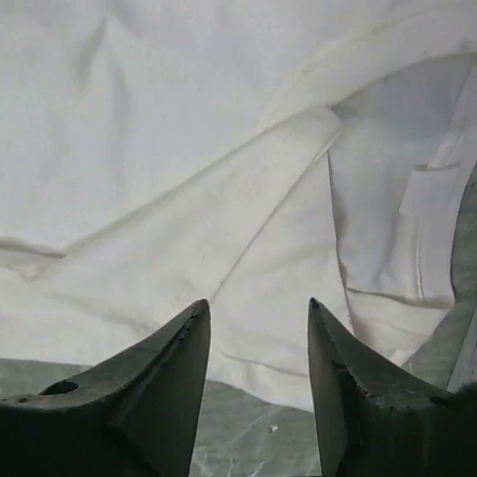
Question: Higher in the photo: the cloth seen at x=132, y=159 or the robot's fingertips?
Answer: the cloth seen at x=132, y=159

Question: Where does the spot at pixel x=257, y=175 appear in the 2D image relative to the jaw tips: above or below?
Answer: above

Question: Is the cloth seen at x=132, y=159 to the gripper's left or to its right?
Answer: left

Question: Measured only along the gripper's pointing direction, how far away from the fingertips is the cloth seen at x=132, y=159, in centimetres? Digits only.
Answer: 11.3

